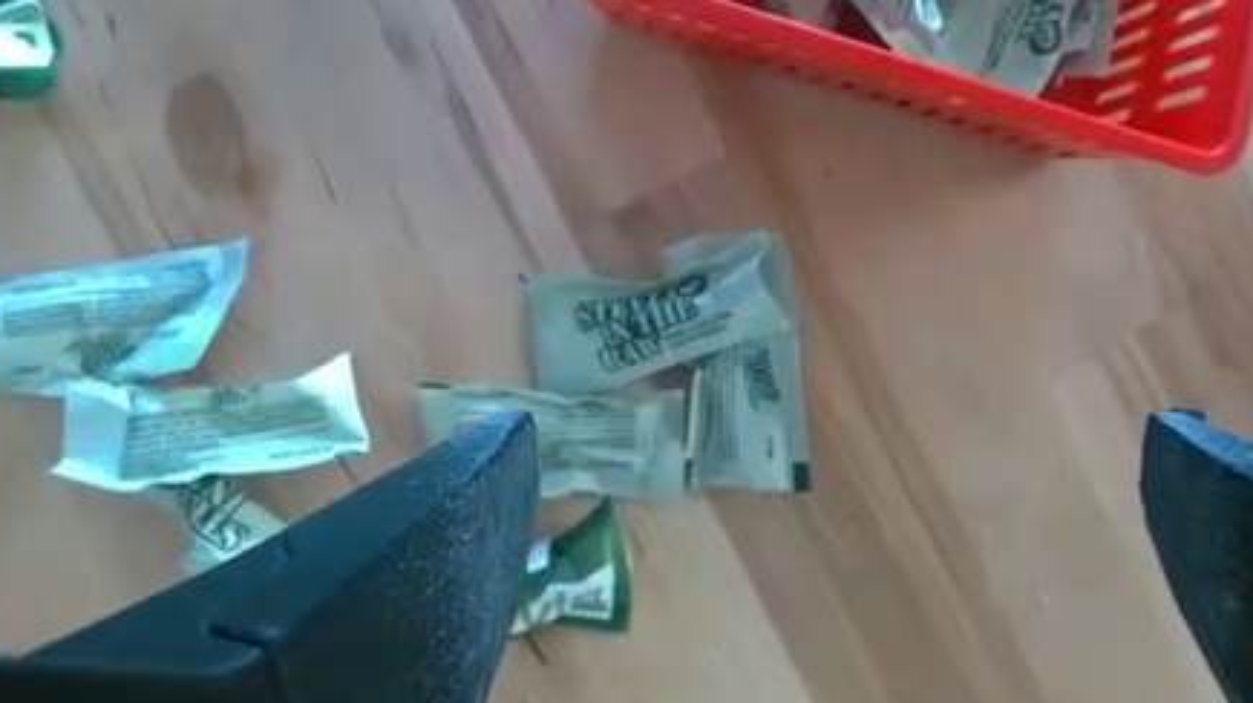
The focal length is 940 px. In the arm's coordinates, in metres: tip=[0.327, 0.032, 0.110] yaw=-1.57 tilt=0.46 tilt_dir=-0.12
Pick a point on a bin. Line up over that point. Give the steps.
Bin: at (1182, 41)
Where the gripper would land: (784, 412)
Gap right in the picture ≈ 0.089 m
Gap up in the picture ≈ 0.084 m
Picture right, in the arm's axes = (cos(yaw), sin(yaw)) = (cos(-1.57), sin(-1.57)) = (0.001, -1.000)
Picture up, in the arm's axes = (-sin(yaw), cos(yaw)) = (1.000, 0.001)
Move = gap right · picture right + gap up · picture up = 0.089 · (0.001, -1.000) + 0.084 · (1.000, 0.001) = (0.084, -0.089) m
New position = tip + move = (0.327, 0.032) + (0.084, -0.089) = (0.411, -0.057) m
Distance to move = √(0.084² + (-0.089)²) = 0.122 m
Lined up before the move (within 0.02 m)? 0.122 ≥ 0.02, so no
